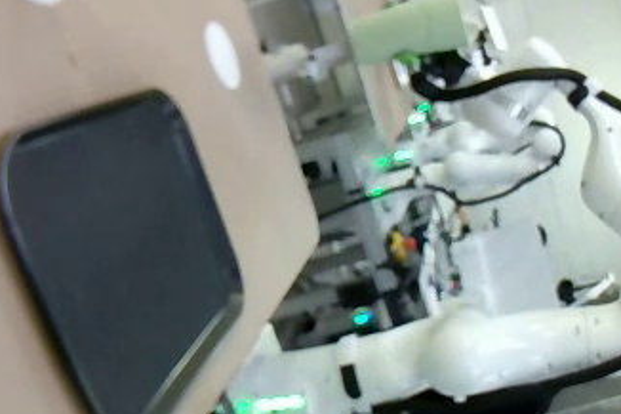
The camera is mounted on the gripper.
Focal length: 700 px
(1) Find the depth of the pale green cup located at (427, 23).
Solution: 37.8 inches.
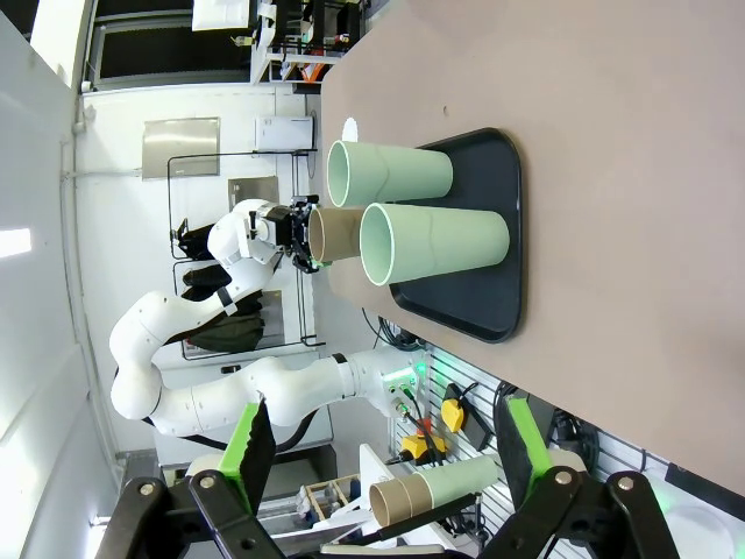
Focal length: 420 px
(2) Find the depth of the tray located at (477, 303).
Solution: 21.7 inches.
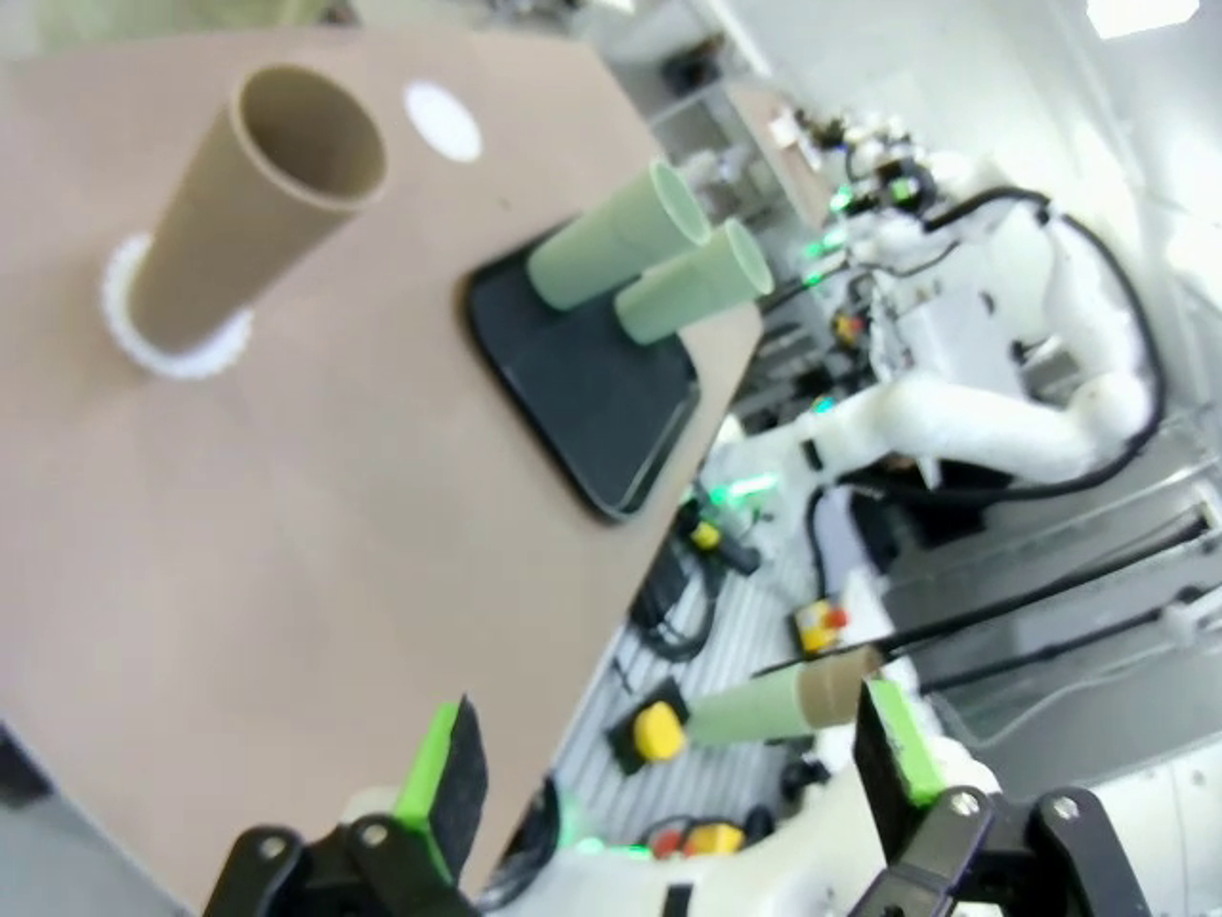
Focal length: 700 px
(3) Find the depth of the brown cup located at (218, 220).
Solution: 9.9 inches.
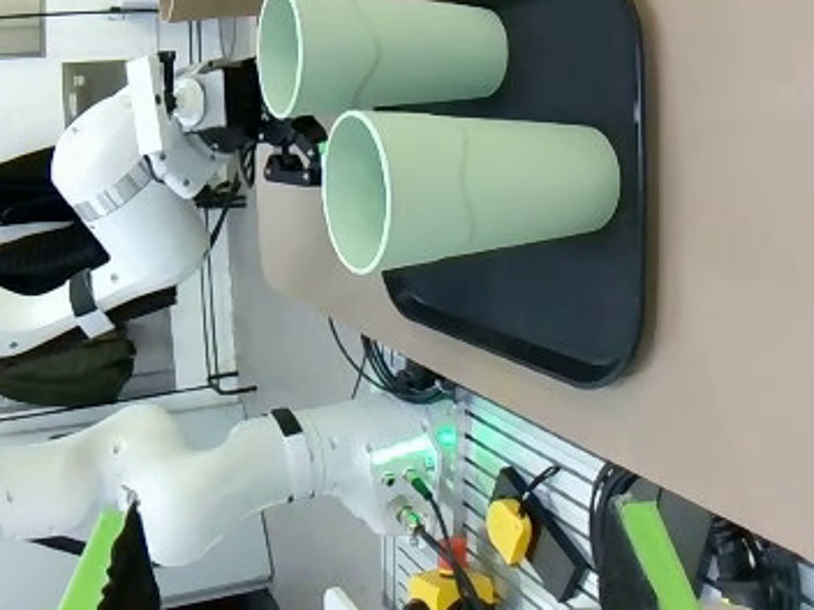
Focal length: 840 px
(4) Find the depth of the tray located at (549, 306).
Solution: 22.1 inches.
